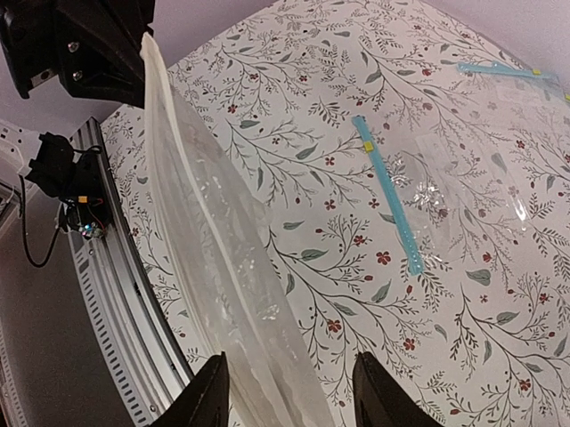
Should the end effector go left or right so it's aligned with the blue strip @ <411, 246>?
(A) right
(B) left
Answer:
(A)
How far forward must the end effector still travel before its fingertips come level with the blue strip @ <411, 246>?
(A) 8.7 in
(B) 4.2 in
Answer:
(A)
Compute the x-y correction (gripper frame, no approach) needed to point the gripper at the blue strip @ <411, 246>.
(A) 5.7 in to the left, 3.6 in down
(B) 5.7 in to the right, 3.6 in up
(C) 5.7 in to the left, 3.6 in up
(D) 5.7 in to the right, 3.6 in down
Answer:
(D)
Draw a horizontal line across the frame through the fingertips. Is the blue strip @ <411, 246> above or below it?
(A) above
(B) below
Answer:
(A)
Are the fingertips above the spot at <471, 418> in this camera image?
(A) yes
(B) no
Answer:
(A)
